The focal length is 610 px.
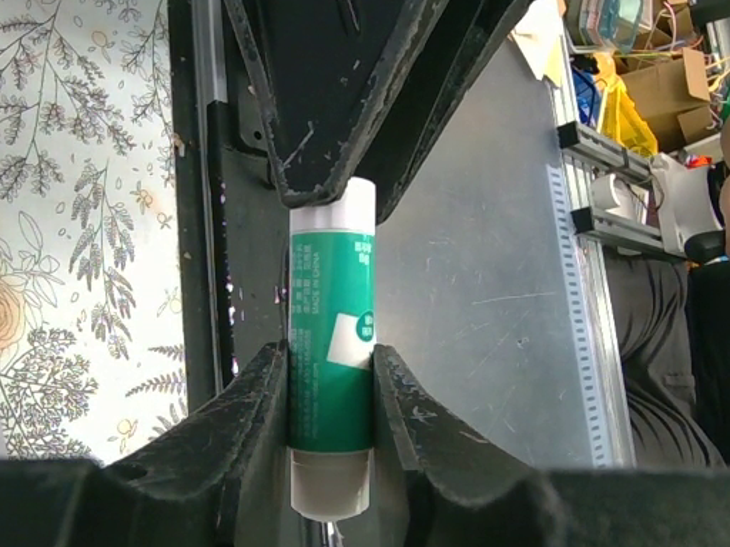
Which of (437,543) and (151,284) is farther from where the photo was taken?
(151,284)

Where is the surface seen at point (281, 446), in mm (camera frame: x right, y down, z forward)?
(-17, 34, 120)

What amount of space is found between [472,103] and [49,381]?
49.3 centimetres

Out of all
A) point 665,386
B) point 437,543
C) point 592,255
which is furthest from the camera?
point 665,386

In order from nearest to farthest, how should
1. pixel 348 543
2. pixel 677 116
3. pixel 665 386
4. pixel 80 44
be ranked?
1. pixel 80 44
2. pixel 348 543
3. pixel 665 386
4. pixel 677 116

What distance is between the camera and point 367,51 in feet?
0.404

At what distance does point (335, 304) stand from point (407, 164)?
4.7cm

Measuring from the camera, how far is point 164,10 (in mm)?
384

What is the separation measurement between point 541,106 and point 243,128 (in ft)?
1.571

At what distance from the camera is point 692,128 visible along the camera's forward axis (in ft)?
9.882

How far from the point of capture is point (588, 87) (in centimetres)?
273.9

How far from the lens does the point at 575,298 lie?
727mm

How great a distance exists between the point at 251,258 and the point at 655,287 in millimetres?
819

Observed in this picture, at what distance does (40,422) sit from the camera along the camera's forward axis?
0.931 feet

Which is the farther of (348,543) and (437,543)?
(348,543)

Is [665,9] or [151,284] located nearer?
[151,284]

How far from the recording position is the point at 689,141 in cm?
304.9

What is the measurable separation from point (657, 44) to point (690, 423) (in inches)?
112.78

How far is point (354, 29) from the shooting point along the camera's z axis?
0.124 metres

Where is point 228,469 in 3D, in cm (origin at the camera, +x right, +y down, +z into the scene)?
(-1.7, 2.4, 7.6)

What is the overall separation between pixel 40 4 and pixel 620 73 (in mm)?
3340

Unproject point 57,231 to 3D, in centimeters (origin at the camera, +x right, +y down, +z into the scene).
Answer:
(-15.8, -2.2, 30.7)

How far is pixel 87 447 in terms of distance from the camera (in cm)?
29.8
